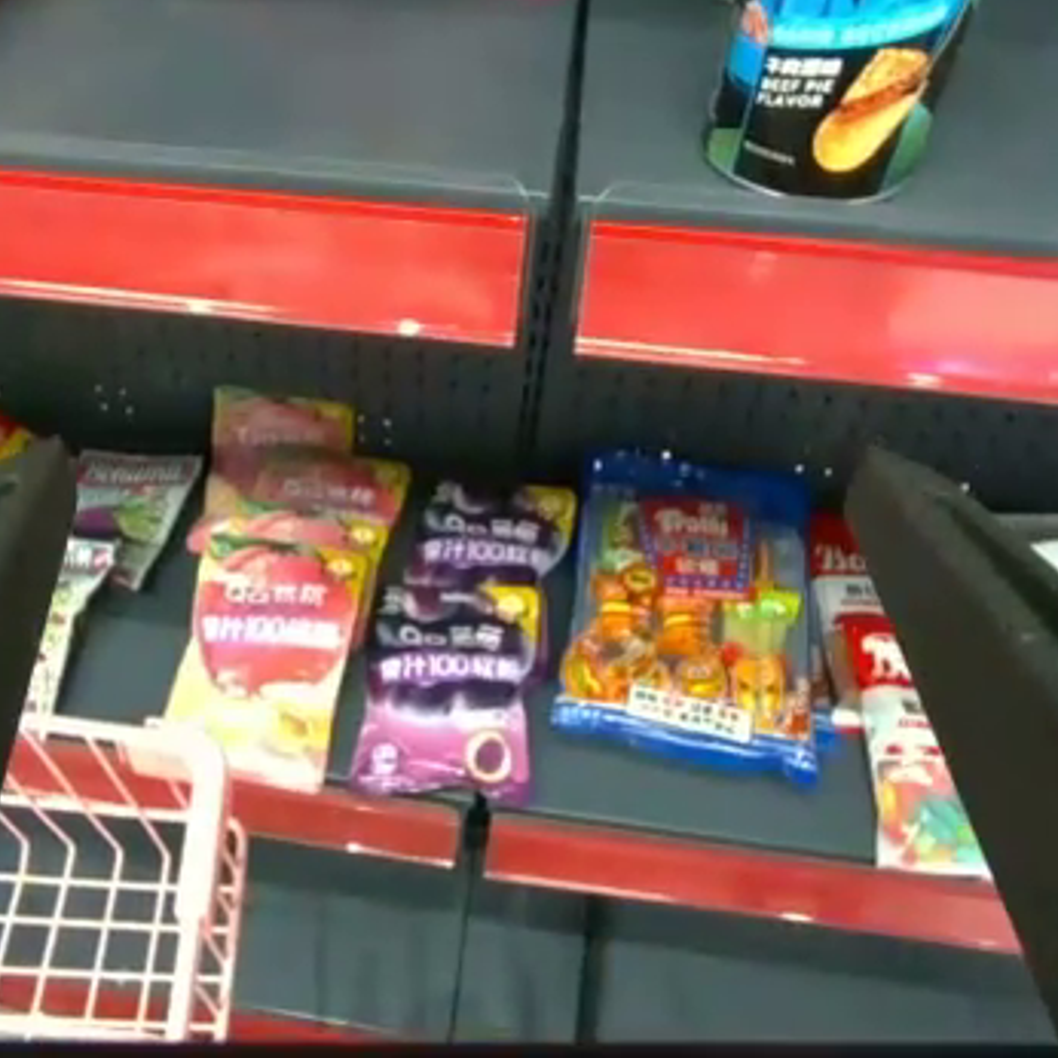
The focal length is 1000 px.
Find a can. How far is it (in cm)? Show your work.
Pixel: (854, 22)
Opposite edges: (735, 32), (941, 93)
Size in pixels = sqrt((941 - 735)^2 + (93 - 32)^2) = 215 px
Actual size: about 5.9 cm
Depth = focal length * actual size / size in pixels = 1000 * 5.9 / 215 = 27.4 cm
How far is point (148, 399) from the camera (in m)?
0.800
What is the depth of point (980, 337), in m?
0.282
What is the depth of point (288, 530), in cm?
70.5
